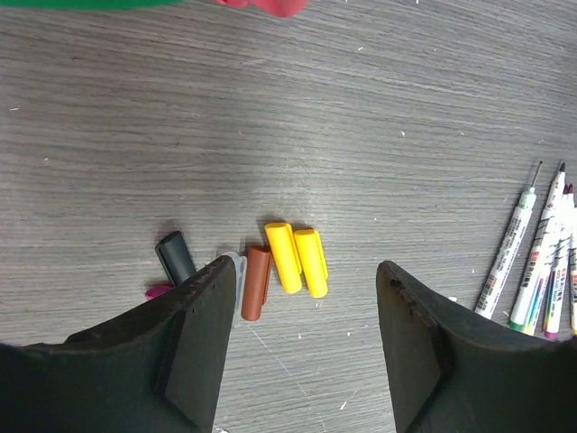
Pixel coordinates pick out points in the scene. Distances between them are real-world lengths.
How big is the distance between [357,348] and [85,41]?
22.6cm

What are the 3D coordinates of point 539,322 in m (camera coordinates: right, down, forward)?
(0.212, 0.090, 0.314)

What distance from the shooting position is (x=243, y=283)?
211mm

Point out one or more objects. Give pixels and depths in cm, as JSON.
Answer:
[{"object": "loose caps", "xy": [297, 261], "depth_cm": 21.8}]

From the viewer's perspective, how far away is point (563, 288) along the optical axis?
0.32 m

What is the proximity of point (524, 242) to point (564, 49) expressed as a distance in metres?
0.14

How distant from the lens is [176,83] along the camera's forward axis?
17.9 cm

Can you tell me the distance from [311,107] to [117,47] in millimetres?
92

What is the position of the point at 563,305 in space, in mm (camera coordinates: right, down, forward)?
(241, 78, 324)

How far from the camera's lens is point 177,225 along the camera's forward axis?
0.20m

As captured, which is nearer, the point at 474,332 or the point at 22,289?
the point at 474,332

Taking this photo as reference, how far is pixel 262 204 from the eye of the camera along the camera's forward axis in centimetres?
20.8

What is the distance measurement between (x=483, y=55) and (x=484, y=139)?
51mm

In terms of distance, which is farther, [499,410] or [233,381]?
[233,381]

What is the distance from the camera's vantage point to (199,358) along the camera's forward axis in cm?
10.1

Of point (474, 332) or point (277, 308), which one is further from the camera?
point (277, 308)

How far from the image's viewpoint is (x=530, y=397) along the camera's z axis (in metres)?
0.05

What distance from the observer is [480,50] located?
226mm
